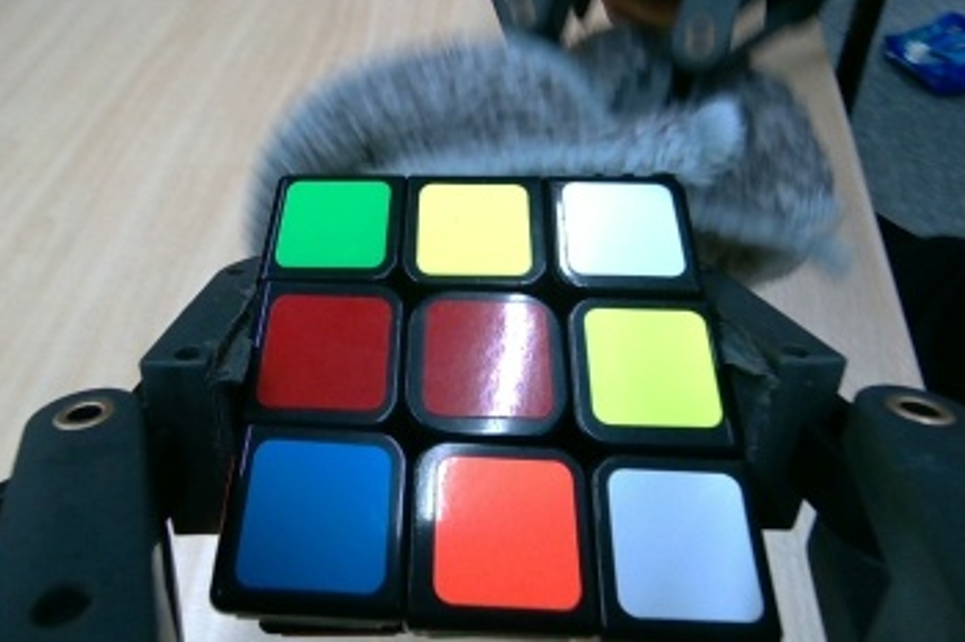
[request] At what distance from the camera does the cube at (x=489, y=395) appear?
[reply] 2.9 inches
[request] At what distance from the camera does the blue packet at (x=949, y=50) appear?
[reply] 42.7 inches
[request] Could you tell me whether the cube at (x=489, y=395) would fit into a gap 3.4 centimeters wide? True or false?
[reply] True
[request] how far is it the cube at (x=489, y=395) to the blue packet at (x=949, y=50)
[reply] 57.8 inches
